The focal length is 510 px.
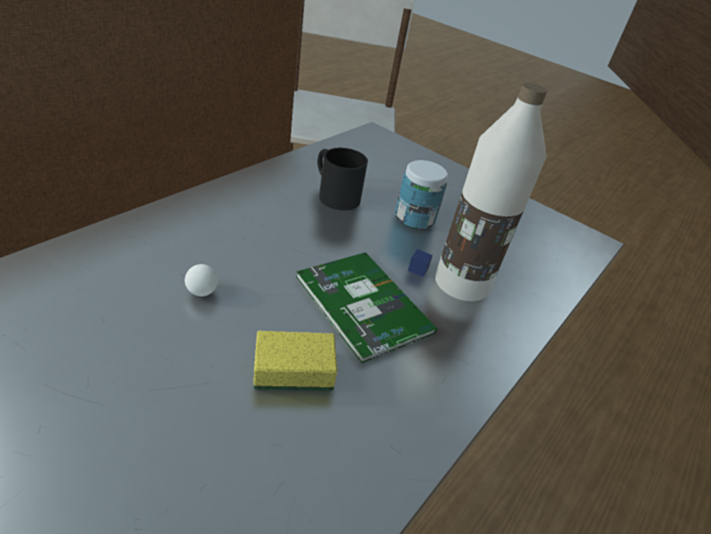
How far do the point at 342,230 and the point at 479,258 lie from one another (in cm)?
24.8

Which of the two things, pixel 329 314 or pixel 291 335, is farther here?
pixel 329 314

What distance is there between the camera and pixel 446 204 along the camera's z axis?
38.83 inches

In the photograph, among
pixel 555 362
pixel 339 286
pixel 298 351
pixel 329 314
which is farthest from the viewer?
pixel 555 362

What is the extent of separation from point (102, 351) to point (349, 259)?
363 mm

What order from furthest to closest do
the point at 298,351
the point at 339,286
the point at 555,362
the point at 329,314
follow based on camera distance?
the point at 555,362 > the point at 339,286 > the point at 329,314 > the point at 298,351

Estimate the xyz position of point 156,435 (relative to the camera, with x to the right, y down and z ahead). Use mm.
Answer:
(-207, 175, 533)

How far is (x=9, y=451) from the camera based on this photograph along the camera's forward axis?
0.498 metres

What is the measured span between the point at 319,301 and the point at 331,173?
0.266 metres

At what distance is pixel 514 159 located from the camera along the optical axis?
62.8 cm

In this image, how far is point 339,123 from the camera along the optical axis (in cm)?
185.0

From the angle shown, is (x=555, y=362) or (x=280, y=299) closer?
(x=280, y=299)

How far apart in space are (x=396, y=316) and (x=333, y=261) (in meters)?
0.140

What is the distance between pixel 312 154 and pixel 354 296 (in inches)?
17.35

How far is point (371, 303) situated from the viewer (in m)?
0.723

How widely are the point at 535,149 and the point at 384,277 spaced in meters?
0.278

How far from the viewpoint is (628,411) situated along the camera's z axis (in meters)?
1.611

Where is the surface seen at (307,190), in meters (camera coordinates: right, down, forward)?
(-0.088, -0.143, 0.951)

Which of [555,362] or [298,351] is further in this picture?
[555,362]

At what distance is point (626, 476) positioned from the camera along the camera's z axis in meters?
1.428

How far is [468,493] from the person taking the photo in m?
1.320

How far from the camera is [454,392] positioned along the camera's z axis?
63.6cm

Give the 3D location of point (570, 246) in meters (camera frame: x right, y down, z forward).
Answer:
(0.393, -0.038, 0.937)
